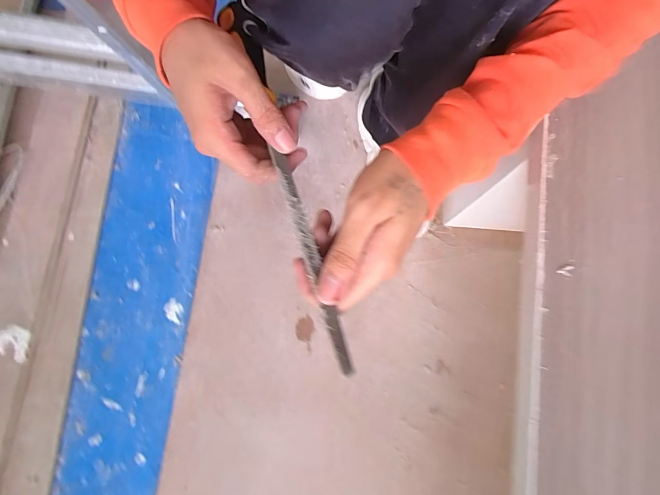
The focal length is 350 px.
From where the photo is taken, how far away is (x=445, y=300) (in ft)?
1.808

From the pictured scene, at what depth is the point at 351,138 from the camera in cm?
60.6

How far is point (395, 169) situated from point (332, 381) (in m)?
0.402

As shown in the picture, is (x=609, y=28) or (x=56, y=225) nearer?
(x=609, y=28)

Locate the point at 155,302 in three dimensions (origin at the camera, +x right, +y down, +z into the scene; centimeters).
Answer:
(-29.1, 9.2, 58.6)

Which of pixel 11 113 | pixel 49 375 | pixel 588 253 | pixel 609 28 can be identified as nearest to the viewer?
pixel 609 28

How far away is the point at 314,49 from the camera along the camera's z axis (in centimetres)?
22.2

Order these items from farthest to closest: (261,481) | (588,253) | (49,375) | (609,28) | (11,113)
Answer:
(11,113)
(49,375)
(261,481)
(588,253)
(609,28)

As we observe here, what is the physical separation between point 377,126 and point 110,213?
0.476 m

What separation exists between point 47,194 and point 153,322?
0.927 feet

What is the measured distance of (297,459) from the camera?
0.502 m

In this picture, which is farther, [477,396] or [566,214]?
[477,396]

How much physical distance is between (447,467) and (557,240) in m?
0.399

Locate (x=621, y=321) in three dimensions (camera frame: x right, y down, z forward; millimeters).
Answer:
(211, 54, 256)

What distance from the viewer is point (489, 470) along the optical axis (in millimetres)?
501

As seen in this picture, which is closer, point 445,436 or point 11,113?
point 445,436

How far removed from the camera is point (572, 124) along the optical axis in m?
0.292

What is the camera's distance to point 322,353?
1.748 feet

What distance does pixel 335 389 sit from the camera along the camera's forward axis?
1.709 feet

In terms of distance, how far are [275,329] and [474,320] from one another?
308mm

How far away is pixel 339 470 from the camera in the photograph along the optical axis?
1.646 feet

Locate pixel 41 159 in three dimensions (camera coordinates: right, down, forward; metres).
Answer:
(-0.493, -0.150, 0.601)

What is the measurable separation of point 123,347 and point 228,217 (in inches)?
10.61
